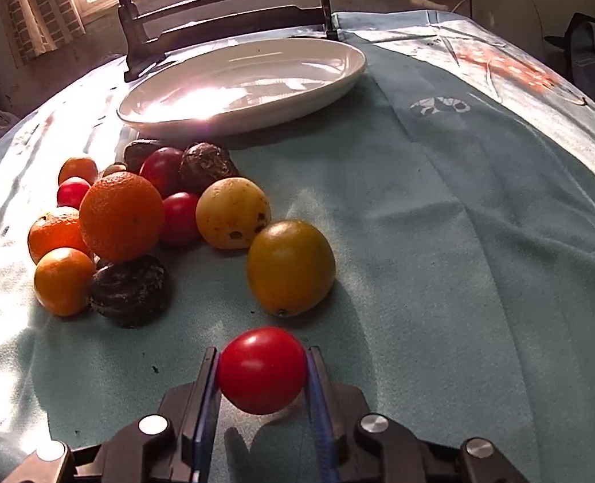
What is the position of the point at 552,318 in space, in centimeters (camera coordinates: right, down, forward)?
(11.2, 3.0, 12.1)

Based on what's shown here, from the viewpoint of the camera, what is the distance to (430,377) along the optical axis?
0.384 feet

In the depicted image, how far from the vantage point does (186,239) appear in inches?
7.42

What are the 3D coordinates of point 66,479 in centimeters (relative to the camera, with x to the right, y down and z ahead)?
(-4.7, 4.8, 4.8)

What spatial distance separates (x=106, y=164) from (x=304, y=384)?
28.3 centimetres

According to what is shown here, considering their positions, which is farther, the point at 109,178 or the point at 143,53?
the point at 143,53

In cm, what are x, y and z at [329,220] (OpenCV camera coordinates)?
(1.7, -1.1, 18.9)

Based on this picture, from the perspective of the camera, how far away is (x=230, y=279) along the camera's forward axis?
172 mm

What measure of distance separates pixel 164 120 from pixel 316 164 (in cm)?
12.1

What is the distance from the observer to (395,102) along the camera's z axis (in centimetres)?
27.9

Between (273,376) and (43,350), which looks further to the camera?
(43,350)

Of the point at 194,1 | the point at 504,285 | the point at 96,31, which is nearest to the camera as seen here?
the point at 504,285

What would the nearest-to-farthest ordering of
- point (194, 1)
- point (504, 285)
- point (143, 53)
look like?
point (504, 285) → point (194, 1) → point (143, 53)

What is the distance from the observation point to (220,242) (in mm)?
176

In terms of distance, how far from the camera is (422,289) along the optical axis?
0.477 feet

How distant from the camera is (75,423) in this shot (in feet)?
0.393

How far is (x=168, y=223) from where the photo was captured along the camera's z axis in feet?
0.606

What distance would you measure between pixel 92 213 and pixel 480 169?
220mm

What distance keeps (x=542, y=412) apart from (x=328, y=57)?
15.21 inches

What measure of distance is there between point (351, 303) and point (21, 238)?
27.5cm

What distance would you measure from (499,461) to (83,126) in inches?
19.88

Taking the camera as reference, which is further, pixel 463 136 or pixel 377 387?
pixel 463 136

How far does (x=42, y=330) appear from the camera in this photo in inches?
6.24
